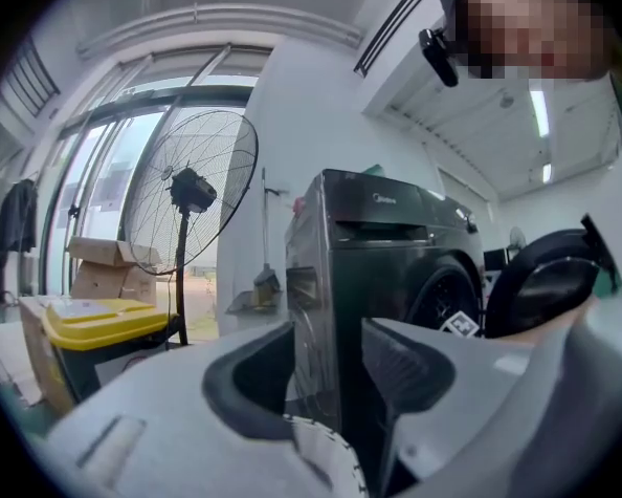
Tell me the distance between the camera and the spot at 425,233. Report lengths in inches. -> Roughly 10.3in.
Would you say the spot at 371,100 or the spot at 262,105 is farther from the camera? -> The spot at 371,100.
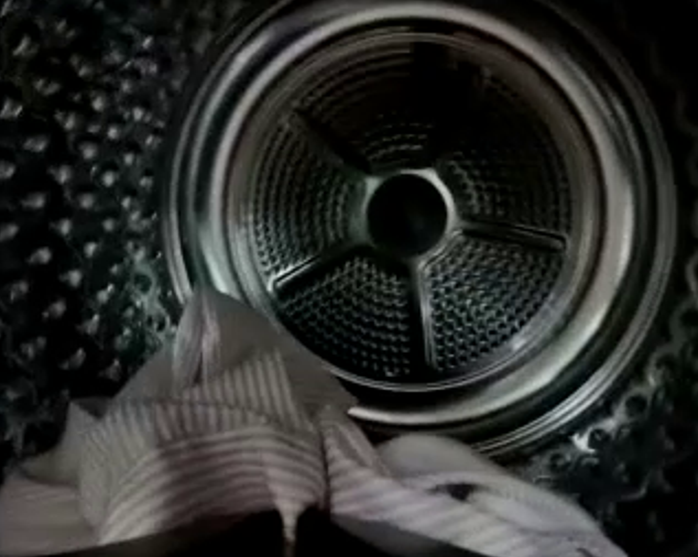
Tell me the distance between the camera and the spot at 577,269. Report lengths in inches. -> Roughly 11.9in.
